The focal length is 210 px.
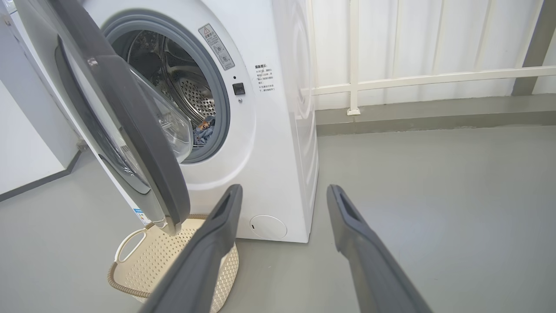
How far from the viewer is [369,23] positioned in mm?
1003

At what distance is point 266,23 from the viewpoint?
0.33 metres

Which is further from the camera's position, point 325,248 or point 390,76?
point 390,76

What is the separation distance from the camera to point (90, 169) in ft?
4.39

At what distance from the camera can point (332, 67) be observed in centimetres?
113.1

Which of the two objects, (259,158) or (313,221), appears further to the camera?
(313,221)

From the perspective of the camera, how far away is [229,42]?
0.36m

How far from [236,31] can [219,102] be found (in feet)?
0.44

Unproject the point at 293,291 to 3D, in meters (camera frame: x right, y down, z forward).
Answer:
(0.034, 0.312, 0.484)

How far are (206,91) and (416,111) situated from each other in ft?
3.40

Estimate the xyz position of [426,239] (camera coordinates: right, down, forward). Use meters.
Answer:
(0.379, 0.216, 0.542)

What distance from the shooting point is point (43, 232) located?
85.6 cm

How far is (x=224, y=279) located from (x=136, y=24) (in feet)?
1.75

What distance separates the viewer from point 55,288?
0.61 m

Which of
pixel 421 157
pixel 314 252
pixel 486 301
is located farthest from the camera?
pixel 421 157

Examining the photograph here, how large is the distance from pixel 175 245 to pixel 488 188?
98.0cm

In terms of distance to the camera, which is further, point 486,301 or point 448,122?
point 448,122

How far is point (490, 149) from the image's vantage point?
83.6 cm

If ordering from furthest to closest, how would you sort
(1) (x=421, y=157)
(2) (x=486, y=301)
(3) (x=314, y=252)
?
(1) (x=421, y=157) > (3) (x=314, y=252) > (2) (x=486, y=301)

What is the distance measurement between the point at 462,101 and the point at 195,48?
1.37 m

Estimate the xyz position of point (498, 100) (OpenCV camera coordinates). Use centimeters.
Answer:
(113.8, -28.1, 106.4)

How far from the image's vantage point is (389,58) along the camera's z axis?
106.5 cm

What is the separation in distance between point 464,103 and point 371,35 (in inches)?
24.13
